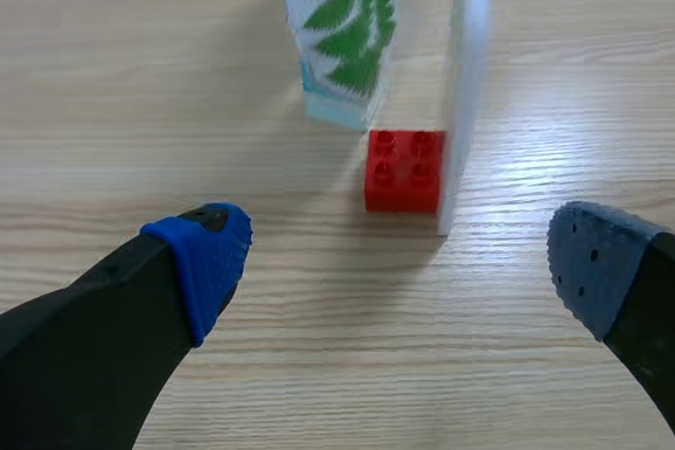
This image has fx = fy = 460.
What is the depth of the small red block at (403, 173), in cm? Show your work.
True size ≈ 3.5 cm
Edge pixels: (402, 211), (405, 131)
Apparent size = √((405 - 402)² + (211 - 131)²) = 80 px
Distance = focal length × true size / apparent size = 460 × 3.5 / 80 = 20.1 cm
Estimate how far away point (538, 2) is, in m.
0.266
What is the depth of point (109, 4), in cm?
27.5
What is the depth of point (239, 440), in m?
0.171
